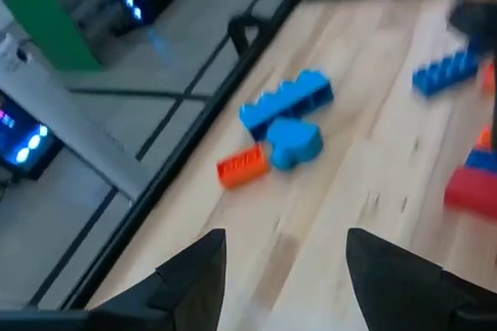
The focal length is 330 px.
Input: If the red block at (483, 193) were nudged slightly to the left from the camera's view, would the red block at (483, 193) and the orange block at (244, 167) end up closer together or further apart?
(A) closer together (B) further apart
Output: A
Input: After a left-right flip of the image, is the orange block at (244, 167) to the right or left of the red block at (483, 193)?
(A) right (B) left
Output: A
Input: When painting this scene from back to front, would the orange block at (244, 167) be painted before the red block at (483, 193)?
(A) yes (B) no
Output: A
